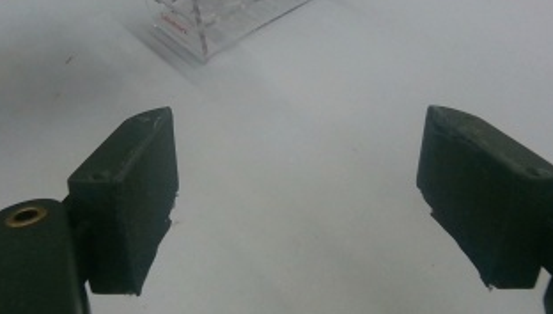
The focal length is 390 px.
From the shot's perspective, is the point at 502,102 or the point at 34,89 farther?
the point at 34,89

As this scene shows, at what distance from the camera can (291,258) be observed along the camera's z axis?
0.646 feet

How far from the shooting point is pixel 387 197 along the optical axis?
0.710 ft

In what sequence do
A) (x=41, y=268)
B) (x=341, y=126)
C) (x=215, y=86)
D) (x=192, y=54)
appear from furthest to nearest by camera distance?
(x=192, y=54), (x=215, y=86), (x=341, y=126), (x=41, y=268)

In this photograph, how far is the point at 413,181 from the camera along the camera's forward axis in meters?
0.222

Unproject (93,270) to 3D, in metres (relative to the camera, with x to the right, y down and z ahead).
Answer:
(-0.035, 0.022, 0.074)

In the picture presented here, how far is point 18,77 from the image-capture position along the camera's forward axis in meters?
0.290

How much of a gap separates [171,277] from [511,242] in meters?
0.158

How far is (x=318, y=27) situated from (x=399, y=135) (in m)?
0.127

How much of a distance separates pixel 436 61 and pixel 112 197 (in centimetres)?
27.4

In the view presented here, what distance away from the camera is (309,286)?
188 mm

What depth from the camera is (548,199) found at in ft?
0.235

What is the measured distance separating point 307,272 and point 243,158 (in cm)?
7.9

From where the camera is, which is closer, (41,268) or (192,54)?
(41,268)

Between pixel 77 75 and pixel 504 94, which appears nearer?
pixel 504 94

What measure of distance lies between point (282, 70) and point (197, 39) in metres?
0.067

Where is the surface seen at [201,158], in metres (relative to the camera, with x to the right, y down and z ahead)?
(-0.046, 0.001, 0.237)

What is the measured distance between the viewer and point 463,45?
0.296m

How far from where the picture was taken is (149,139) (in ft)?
0.278

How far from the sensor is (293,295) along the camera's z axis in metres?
0.186

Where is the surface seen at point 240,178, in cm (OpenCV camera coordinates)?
(-2.1, 1.2, 22.7)

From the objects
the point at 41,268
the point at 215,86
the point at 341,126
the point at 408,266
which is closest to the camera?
the point at 41,268

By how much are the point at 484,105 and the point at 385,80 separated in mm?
67
